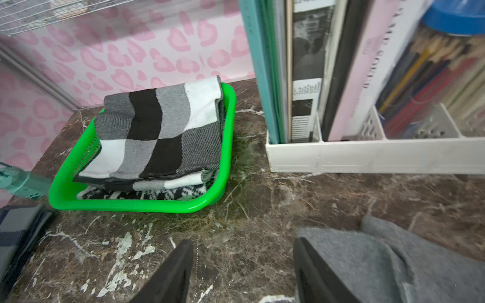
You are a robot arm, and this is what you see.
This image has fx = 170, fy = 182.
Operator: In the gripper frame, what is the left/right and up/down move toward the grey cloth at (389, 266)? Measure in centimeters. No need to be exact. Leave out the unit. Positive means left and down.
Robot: (-18, 12)
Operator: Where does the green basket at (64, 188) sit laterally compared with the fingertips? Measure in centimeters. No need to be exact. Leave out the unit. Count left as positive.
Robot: 36
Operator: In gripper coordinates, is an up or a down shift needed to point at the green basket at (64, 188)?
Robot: down
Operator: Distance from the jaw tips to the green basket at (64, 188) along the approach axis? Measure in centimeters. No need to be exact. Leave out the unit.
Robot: 21
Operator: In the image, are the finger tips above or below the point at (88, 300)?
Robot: above
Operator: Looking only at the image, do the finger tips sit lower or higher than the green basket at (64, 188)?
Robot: lower
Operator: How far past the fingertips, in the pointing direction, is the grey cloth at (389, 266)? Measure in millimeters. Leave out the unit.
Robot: 63
